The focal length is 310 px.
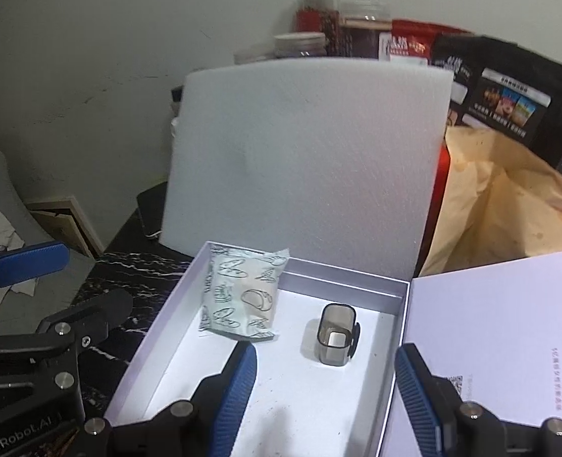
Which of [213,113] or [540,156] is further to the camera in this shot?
[213,113]

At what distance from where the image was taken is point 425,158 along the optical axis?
0.22 metres

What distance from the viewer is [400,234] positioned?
257 mm

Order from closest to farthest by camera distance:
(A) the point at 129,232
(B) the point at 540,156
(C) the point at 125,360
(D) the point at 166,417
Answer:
(D) the point at 166,417 → (B) the point at 540,156 → (C) the point at 125,360 → (A) the point at 129,232

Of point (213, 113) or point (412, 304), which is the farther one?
point (213, 113)

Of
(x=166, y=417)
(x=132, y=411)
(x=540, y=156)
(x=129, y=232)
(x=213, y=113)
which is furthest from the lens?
(x=129, y=232)

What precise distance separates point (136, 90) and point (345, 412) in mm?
639

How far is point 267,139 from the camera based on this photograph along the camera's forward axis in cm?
30.7

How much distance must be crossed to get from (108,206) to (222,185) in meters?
0.61

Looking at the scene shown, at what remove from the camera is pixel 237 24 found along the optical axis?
0.41m

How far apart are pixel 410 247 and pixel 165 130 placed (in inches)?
20.64

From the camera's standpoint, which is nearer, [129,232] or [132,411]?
[132,411]

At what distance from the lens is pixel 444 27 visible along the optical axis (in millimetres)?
312

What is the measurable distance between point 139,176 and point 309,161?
1.781 feet

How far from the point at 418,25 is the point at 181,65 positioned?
0.39 metres

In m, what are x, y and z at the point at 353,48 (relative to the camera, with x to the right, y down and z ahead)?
(0.070, -0.196, 0.288)

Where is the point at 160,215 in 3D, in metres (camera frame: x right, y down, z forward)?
(-0.196, -0.025, 0.478)

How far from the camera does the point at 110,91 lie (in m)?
0.55

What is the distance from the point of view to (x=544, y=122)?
17.0cm

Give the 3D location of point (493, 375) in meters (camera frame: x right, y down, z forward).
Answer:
(0.137, 0.094, 0.150)

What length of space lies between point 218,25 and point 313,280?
0.42 metres

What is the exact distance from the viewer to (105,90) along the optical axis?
0.55 m

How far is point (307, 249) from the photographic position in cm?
31.2
